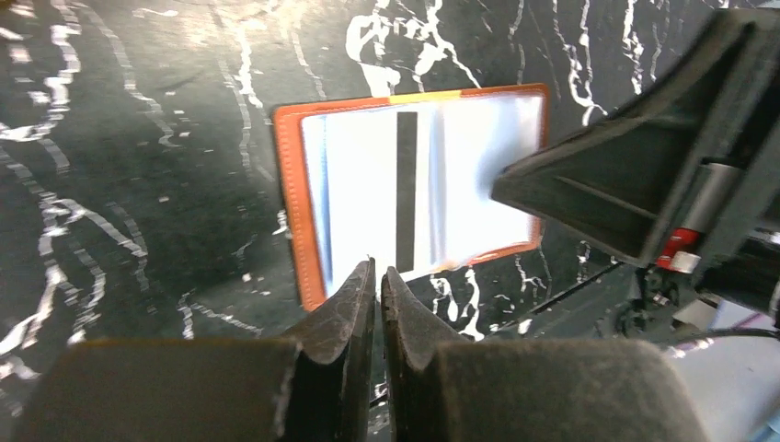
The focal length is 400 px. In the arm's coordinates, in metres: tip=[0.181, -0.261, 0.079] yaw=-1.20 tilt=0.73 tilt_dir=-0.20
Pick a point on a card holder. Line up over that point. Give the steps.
Card holder: at (394, 160)
Going straight down, the gripper lands at: (326, 230)
Gap right in the image ≈ 0.034 m
Gap up in the image ≈ 0.034 m
Image right, in the arm's axes = (cos(yaw), sin(yaw)) = (cos(-1.20), sin(-1.20)) = (0.362, -0.932)
Image up, in the arm's axes = (-sin(yaw), cos(yaw)) = (0.932, 0.362)
Move = gap right · image right + gap up · image up = 0.034 · (0.362, -0.932) + 0.034 · (0.932, 0.362) = (0.044, -0.019) m
Goal = tip + move = (0.181, -0.261) + (0.044, -0.019) = (0.225, -0.280) m
Distance to move = √(0.044² + (-0.019)²) = 0.048 m
Lined up already (within 0.02 m)? 0.048 ≥ 0.02, so no
